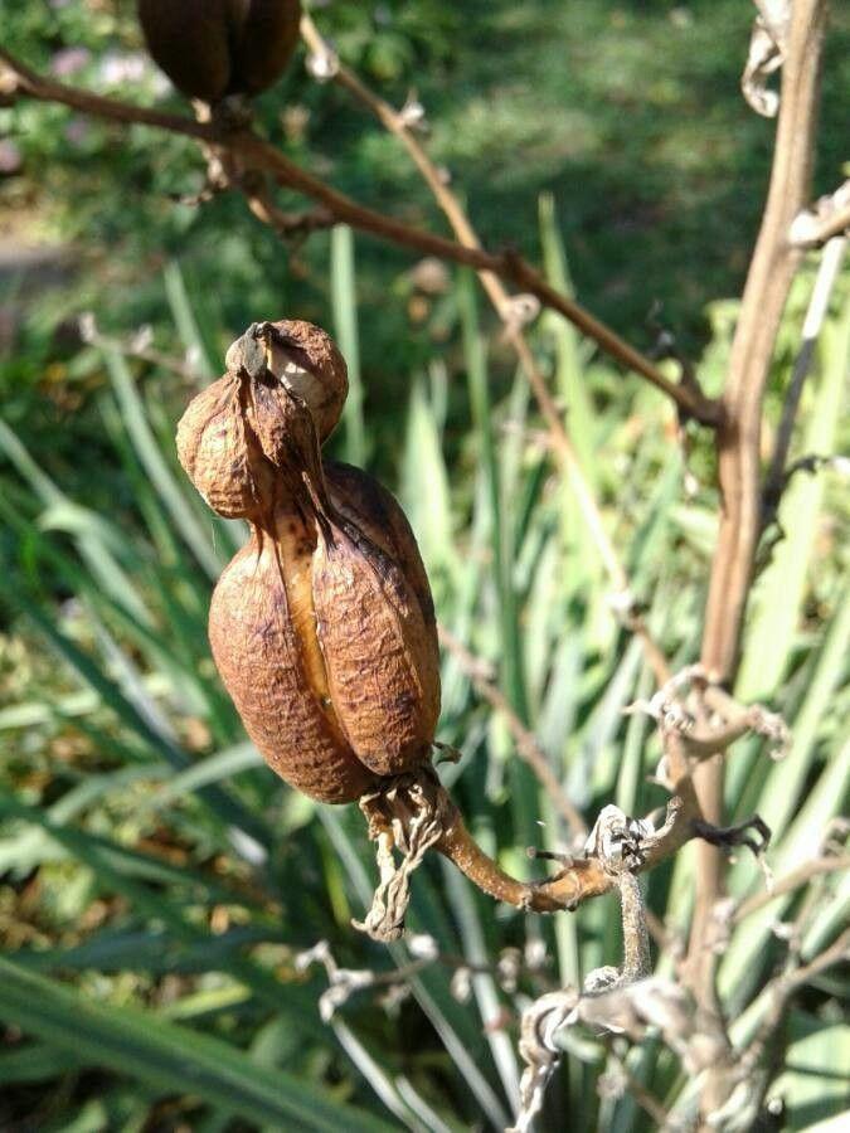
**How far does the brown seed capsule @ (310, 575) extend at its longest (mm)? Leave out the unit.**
55

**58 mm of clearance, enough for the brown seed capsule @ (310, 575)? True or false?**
True.

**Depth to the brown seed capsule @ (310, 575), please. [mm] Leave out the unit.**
204

